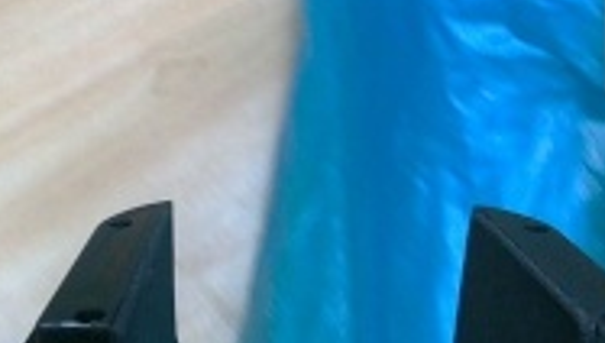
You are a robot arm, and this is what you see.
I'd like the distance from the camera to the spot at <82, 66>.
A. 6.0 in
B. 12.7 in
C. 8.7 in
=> C. 8.7 in
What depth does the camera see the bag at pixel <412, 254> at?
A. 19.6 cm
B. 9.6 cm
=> A. 19.6 cm
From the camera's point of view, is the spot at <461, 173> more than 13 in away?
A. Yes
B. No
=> B. No
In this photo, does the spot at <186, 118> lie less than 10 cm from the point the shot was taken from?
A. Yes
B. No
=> B. No
